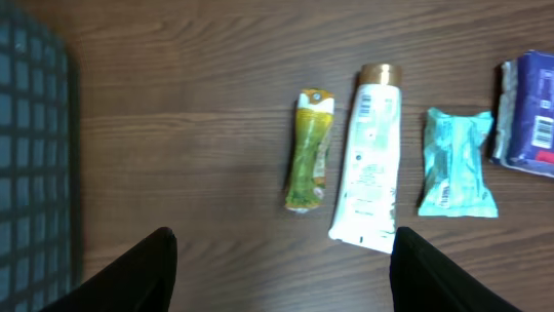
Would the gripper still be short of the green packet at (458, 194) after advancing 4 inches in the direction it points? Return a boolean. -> True
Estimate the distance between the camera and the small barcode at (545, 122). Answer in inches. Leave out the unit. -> 14.0
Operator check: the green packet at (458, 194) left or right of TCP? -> right
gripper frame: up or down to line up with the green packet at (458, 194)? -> down
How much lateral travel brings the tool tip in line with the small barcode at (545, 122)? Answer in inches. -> right by 11.3
